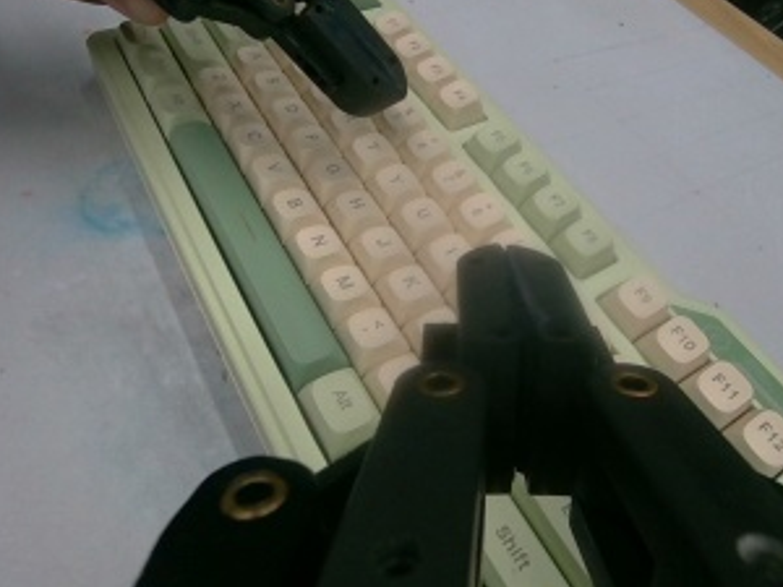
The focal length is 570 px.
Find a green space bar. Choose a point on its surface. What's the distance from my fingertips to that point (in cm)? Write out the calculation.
Where the fingertips would meet: at (503, 311), depth ≈ 11.2 cm
Green space bar: at (288, 316), depth ≈ 17.2 cm
Ahead = object depth - fingertip depth = 17.2 - 11.2 = 6.0 cm
Right of the fingertips ≈ -6.0 cm
Down from the fingertips ≈ 0.5 cm
Straight-line distance = √(ahead² + right² + down²) = √(6.0² + (-6.0)² + 0.5²) = 8.5 cm
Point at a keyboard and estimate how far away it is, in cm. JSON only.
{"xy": [327, 207], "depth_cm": 20.3}
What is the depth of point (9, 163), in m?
0.221
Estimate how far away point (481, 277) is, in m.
0.103
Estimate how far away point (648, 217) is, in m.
0.273
